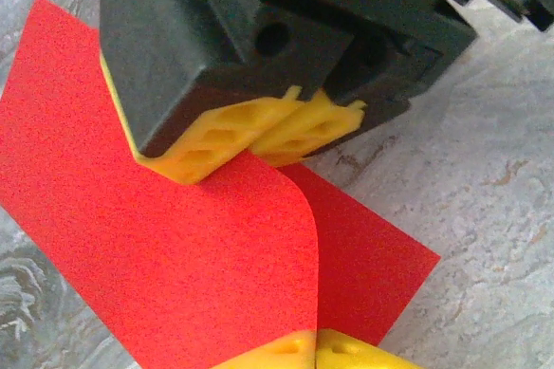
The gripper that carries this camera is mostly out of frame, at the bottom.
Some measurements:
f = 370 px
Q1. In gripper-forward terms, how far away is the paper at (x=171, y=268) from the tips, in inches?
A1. 1.8 in

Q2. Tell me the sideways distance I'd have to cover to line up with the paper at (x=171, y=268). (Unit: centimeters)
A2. 5.3 cm left

